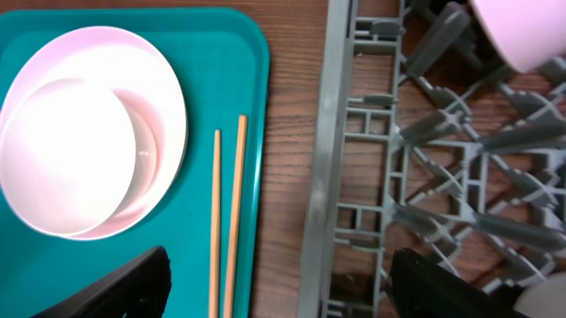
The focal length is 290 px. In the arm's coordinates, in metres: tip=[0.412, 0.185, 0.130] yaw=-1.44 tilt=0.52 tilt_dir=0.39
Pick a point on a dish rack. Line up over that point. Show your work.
Dish rack: at (363, 35)
Spot straight below the gripper: (306, 213)
Offset right in the picture ≈ 0.044 m
Offset up in the picture ≈ 0.136 m
Picture right, in the arm's axes = (cos(yaw), sin(yaw)) = (cos(-1.44), sin(-1.44)) = (0.130, -0.991)
Picture up, in the arm's axes = (-sin(yaw), cos(yaw)) = (0.991, 0.130)
Move = offset right * picture right + offset up * picture up = 0.044 * (0.130, -0.991) + 0.136 * (0.991, 0.130) = (0.140, -0.026) m
New position = tip + move = (0.412, 0.185) + (0.140, -0.026) = (0.552, 0.159) m
Length of the move = sqrt(0.140^2 + (-0.026)^2) = 0.142 m
Lined up before the move (within 0.02 m)? 0.142 >= 0.02, so no
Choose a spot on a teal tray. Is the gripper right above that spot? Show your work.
Teal tray: at (209, 40)
Spot straight below the gripper: (306, 213)
Offset right in the picture ≈ -0.084 m
Offset up in the picture ≈ 0.148 m
Picture right, in the arm's axes = (cos(yaw), sin(yaw)) = (cos(-1.44), sin(-1.44)) = (0.130, -0.991)
Picture up, in the arm's axes = (-sin(yaw), cos(yaw)) = (0.991, 0.130)
Move = offset right * picture right + offset up * picture up = -0.084 * (0.130, -0.991) + 0.148 * (0.991, 0.130) = (0.136, 0.102) m
New position = tip + move = (0.412, 0.185) + (0.136, 0.102) = (0.548, 0.287) m
Length of the move = sqrt(0.136^2 + 0.102^2) = 0.170 m
Lined up (within 0.02 m)? 0.170 >= 0.02, so no
